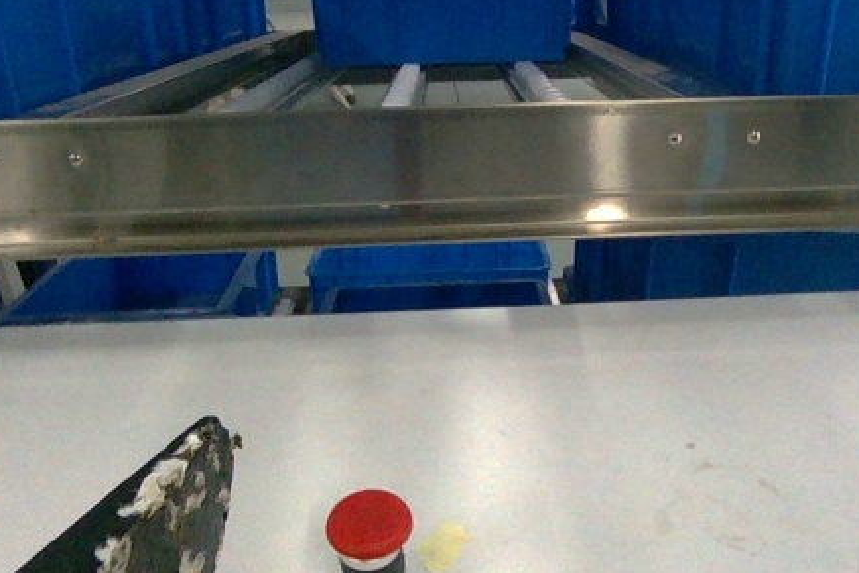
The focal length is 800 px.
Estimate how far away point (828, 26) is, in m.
0.55
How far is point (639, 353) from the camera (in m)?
0.58
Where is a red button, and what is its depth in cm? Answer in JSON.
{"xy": [369, 524], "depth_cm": 34.7}
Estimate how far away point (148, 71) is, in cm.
82.9
